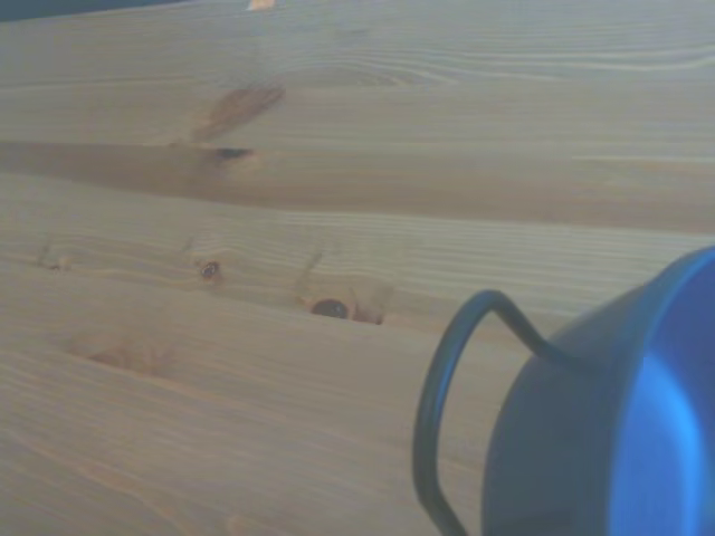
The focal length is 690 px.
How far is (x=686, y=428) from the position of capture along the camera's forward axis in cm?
20.6

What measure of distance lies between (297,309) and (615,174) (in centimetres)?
15.0

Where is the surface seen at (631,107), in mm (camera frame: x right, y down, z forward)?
(120, -71, 301)

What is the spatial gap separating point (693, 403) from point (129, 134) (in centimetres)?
36.3

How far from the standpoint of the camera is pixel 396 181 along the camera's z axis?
333 mm

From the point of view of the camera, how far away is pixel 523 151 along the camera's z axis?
1.024 feet

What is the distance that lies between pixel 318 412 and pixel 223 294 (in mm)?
88

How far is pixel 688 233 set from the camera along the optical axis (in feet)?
0.86

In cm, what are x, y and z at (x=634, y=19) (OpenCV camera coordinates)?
(13.0, -11.9, 32.5)

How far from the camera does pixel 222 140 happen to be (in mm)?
401

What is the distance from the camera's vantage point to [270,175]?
1.214 feet

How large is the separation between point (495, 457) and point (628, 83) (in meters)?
0.22

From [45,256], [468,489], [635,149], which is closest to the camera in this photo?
[468,489]

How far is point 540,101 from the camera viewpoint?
32.3 centimetres

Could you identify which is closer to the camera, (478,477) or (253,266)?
(478,477)

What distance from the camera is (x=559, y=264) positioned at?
27.7 cm

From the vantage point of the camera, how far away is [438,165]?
0.33 m

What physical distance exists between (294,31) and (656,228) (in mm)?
257

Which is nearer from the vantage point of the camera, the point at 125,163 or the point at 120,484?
the point at 120,484

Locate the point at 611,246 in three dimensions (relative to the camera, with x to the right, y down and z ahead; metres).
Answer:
(0.101, -0.010, 0.272)

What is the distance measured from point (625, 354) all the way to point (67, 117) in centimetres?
44.9

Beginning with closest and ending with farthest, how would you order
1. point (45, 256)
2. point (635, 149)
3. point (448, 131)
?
point (635, 149) < point (448, 131) < point (45, 256)

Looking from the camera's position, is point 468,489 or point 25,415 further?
point 25,415
